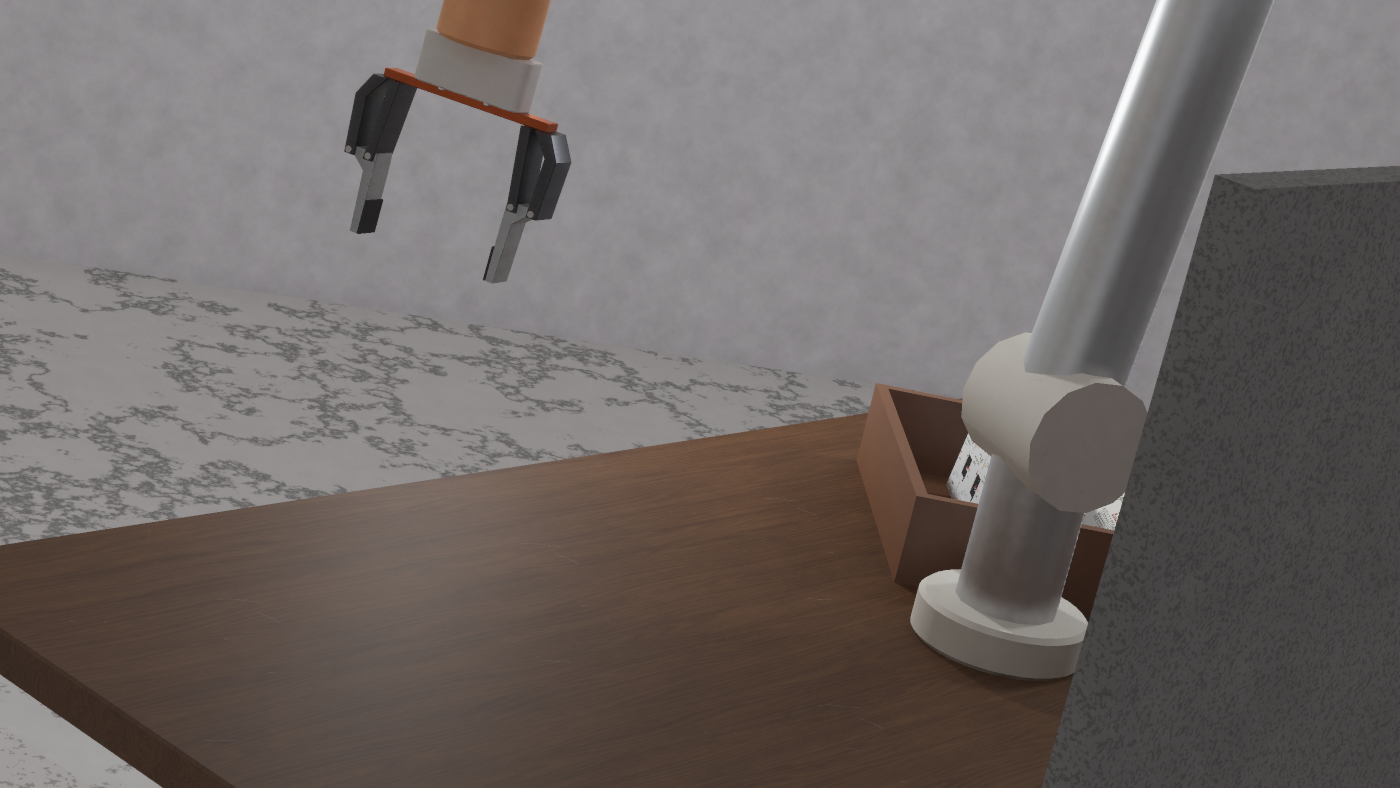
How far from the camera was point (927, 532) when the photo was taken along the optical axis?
2157 millimetres

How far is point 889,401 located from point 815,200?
3.30 metres

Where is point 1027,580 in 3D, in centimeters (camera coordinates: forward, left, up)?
(202.8, -24.5, -14.0)

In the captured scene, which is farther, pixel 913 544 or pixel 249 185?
pixel 249 185

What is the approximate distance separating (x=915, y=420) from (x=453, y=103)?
313.1 centimetres

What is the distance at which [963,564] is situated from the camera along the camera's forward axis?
2066mm

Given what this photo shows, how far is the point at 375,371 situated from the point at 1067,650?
3251 millimetres

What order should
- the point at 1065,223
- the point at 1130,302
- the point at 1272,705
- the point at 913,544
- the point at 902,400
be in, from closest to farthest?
the point at 1272,705 → the point at 1130,302 → the point at 913,544 → the point at 902,400 → the point at 1065,223

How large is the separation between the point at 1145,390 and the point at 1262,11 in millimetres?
4089

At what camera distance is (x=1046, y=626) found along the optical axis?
2045 millimetres

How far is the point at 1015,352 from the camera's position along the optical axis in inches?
80.08

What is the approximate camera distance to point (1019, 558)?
6.637 ft

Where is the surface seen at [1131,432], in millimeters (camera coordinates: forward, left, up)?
(1992, -317, -28)

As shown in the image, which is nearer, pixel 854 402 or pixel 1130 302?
pixel 1130 302

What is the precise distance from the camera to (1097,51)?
567.9cm

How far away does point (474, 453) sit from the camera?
189.95 inches

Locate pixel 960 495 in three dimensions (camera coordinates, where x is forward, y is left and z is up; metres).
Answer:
(2.342, -0.225, -0.088)

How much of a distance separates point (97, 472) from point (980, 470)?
236.0 cm

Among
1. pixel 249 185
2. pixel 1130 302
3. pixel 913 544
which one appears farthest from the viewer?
pixel 249 185

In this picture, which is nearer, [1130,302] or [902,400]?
[1130,302]

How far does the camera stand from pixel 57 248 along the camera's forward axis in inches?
210.94

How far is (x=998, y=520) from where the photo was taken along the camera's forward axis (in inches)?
79.73

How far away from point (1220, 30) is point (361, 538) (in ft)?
2.38
